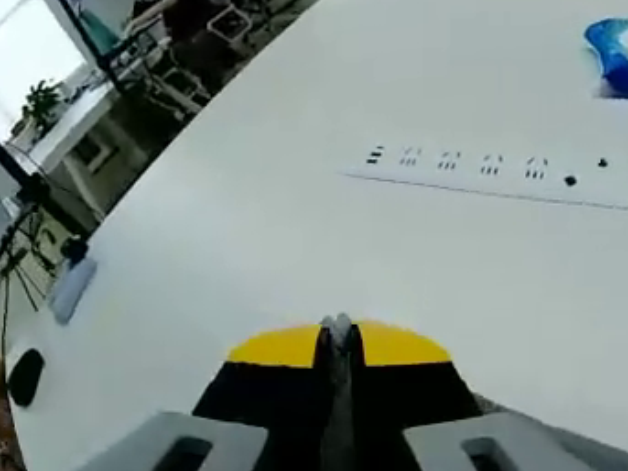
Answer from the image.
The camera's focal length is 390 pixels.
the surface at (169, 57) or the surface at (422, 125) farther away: the surface at (169, 57)
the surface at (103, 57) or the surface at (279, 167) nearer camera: the surface at (279, 167)
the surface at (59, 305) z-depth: 0.50 metres
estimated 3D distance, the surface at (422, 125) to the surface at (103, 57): 1.69 metres
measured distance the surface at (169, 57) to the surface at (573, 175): 2.30 metres
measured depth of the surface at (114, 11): 3.55 metres
